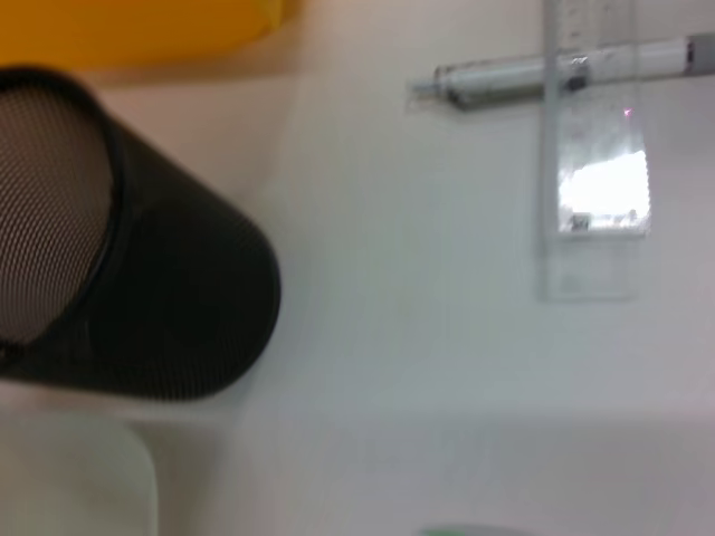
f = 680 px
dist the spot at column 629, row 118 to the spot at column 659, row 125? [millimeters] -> about 10 millimetres
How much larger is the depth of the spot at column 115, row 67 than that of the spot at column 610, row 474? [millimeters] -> about 100 millimetres
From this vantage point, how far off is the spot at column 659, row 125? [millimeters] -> about 233 millimetres
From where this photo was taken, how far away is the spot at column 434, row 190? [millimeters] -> about 251 millimetres
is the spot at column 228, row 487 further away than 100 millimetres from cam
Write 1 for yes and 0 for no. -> 1
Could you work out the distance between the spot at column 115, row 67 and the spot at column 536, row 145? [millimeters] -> about 191 millimetres
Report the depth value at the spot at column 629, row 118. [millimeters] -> about 235 millimetres
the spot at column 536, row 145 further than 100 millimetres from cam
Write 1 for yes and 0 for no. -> 1
